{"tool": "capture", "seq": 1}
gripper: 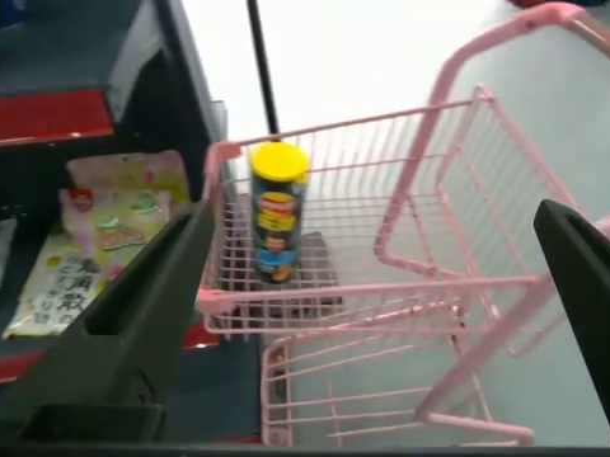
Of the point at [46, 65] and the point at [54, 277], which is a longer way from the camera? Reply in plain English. Between the point at [46, 65] and the point at [54, 277], the object deeper in the scene is the point at [54, 277].
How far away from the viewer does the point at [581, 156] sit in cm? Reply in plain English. From the look of it, the point at [581, 156] is 177.6cm from the camera.
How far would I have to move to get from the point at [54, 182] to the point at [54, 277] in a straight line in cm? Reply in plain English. Measured in 3D, the distance from the point at [54, 182] to the point at [54, 277] is 19.4cm.
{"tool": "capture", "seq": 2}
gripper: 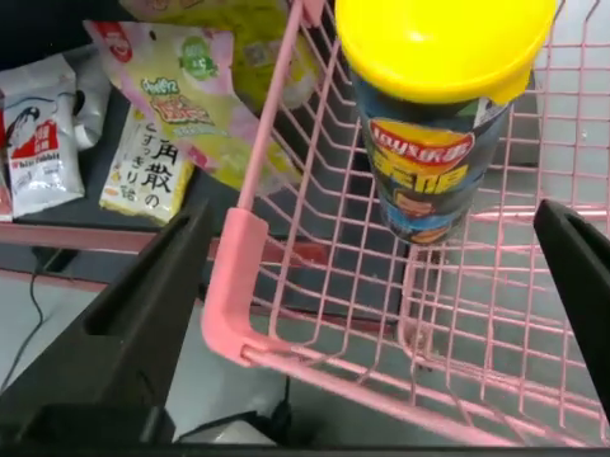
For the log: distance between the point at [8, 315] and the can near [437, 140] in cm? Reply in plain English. The can near [437, 140] lies at a distance from the point at [8, 315] of about 146.0cm.
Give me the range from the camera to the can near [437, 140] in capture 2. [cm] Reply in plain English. Looking through the camera, the can near [437, 140] in capture 2 is about 15.3cm away.
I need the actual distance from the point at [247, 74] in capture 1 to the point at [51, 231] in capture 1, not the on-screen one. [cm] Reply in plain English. The 3D distance between the point at [247, 74] in capture 1 and the point at [51, 231] in capture 1 comes to 158.1cm.
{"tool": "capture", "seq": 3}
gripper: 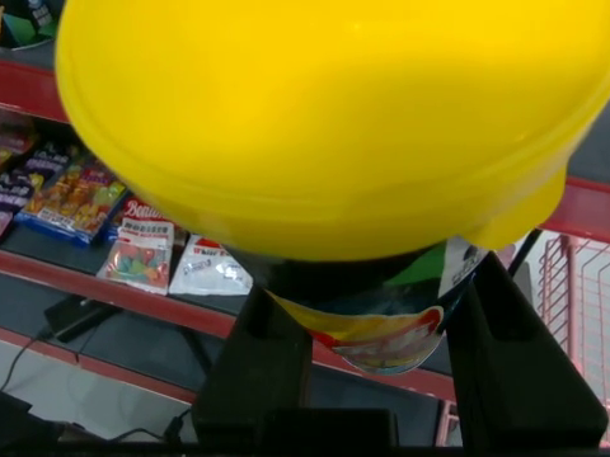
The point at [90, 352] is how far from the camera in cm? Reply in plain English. The point at [90, 352] is at a depth of 106.5cm.
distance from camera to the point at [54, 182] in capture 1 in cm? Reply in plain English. The point at [54, 182] in capture 1 lies at roughly 83.1cm from the camera.
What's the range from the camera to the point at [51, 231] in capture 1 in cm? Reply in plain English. The point at [51, 231] in capture 1 sits 84.2cm from the camera.
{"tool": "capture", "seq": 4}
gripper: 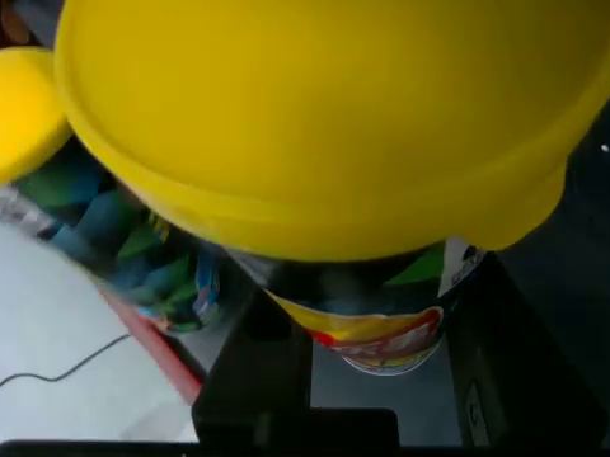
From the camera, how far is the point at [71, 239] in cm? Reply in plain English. The point at [71, 239] has a depth from the camera of 18.4cm.
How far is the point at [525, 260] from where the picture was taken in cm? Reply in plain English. Looking through the camera, the point at [525, 260] is about 32.3cm away.
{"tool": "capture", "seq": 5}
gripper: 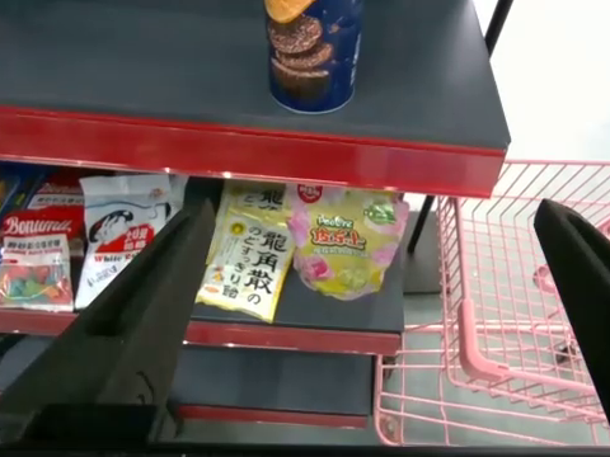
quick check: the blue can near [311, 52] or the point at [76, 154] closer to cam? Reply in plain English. Between the blue can near [311, 52] and the point at [76, 154], the one more in the foreground is the blue can near [311, 52].
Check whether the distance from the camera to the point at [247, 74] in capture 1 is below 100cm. no
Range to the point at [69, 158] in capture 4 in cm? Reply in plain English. Measured from the camera, the point at [69, 158] in capture 4 is 16.0cm away.
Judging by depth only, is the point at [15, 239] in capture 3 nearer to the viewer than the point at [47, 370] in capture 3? yes
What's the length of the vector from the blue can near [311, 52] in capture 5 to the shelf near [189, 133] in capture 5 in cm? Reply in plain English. distance from the blue can near [311, 52] in capture 5 to the shelf near [189, 133] in capture 5 is roughly 10.6cm
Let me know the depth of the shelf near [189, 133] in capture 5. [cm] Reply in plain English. The depth of the shelf near [189, 133] in capture 5 is 30.7cm.
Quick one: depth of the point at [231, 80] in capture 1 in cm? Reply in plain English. The point at [231, 80] in capture 1 appears at a camera distance of 216.3cm.
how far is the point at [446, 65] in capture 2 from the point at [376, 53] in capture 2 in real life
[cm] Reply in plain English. From the point at [376, 53] in capture 2 to the point at [446, 65] in capture 2 it is 2.1cm.
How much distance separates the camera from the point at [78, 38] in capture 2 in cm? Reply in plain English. From the lens, the point at [78, 38] in capture 2 is about 67.8cm away.
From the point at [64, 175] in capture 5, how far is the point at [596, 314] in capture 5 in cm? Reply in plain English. A string stretched from the point at [64, 175] in capture 5 to the point at [596, 314] in capture 5 would measure 89.1cm.
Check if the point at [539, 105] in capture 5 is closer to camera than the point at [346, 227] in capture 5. no
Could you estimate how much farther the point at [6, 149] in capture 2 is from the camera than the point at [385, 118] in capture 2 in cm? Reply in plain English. The point at [6, 149] in capture 2 is farther from the camera than the point at [385, 118] in capture 2 by 51.8cm.
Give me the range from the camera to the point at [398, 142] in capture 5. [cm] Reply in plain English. The depth of the point at [398, 142] in capture 5 is 30.1cm.
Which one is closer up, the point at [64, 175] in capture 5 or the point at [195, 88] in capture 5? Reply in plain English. In the comparison between the point at [64, 175] in capture 5 and the point at [195, 88] in capture 5, the closer to the camera is the point at [195, 88] in capture 5.
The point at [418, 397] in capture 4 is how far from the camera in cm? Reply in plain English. The camera sees the point at [418, 397] in capture 4 at a depth of 28.3cm.
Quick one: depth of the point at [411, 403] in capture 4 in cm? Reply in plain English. The estimated depth of the point at [411, 403] in capture 4 from the camera is 28.2cm.
